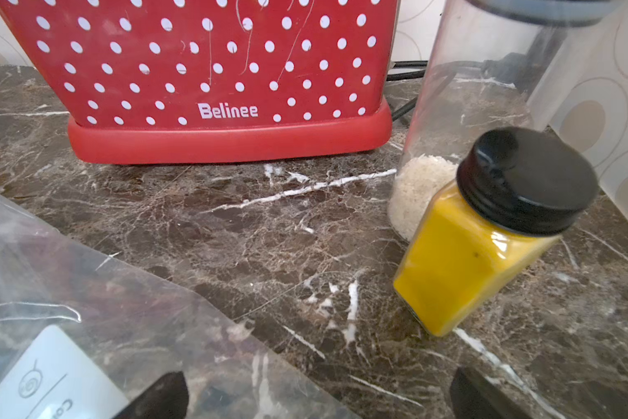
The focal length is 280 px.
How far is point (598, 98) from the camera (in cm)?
31.9
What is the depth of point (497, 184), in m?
0.097
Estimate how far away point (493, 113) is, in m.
0.130
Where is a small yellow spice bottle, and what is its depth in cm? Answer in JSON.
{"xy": [524, 187], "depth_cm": 9.4}
